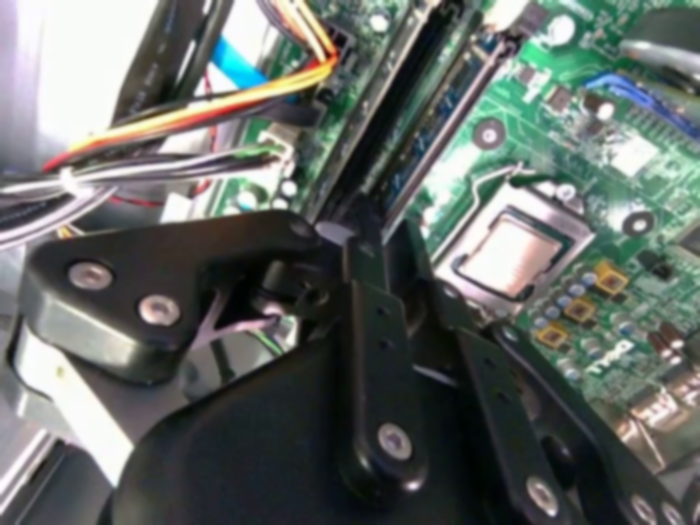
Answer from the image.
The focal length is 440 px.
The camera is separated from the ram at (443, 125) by 14.3 centimetres.
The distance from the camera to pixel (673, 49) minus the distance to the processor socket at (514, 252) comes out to -8.3 centimetres.
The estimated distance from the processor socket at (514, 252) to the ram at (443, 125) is 6.7 centimetres.
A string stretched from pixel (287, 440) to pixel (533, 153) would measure 14.1 centimetres.
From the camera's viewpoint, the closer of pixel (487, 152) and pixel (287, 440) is pixel (287, 440).
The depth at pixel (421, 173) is 15.4 centimetres.
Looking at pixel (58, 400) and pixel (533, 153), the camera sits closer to pixel (58, 400).
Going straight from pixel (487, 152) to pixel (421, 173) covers 2.9 centimetres.
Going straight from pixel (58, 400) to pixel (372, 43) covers 13.1 centimetres.
